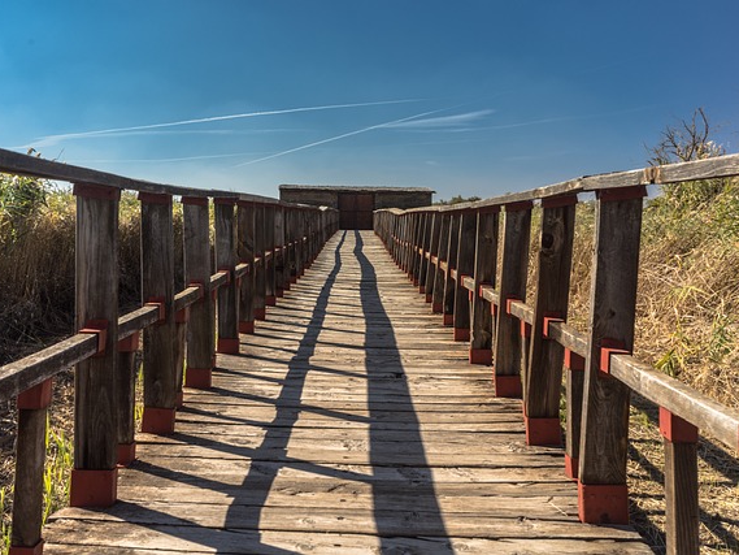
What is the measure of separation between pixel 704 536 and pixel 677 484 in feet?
3.47

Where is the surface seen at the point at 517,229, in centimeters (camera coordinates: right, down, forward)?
(96, -31, 379)

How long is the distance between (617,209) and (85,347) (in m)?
2.24

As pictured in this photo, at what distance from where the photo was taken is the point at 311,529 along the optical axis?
94.2 inches

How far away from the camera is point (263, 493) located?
269 cm

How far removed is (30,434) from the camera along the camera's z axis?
2.09m

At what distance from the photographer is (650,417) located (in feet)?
14.4

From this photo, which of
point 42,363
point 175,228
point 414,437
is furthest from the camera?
point 175,228

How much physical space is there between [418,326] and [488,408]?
8.65 ft

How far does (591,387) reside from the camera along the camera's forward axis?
2482 millimetres

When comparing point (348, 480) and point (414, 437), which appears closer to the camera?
point (348, 480)

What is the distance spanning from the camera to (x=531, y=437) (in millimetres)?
3286

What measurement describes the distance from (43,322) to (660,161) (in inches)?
391

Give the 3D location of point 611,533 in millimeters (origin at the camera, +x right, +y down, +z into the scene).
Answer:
(1004, 1065, 2438)

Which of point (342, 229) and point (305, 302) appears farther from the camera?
point (342, 229)

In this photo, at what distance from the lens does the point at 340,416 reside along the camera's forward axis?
12.2ft

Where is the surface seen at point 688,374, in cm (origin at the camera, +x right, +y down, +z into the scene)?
(244, 75, 450)

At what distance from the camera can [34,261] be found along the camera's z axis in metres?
7.27

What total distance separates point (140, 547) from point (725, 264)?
526 cm

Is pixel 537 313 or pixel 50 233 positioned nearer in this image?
pixel 537 313

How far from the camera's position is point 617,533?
2439 mm

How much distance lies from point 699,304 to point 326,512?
4.12m

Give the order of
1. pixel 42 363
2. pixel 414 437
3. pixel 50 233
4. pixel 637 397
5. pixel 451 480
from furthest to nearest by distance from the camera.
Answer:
pixel 50 233 > pixel 637 397 > pixel 414 437 > pixel 451 480 > pixel 42 363
